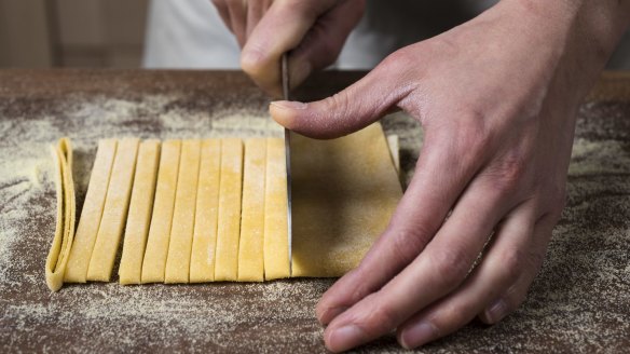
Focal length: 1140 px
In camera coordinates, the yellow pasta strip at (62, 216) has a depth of 20.1 in.
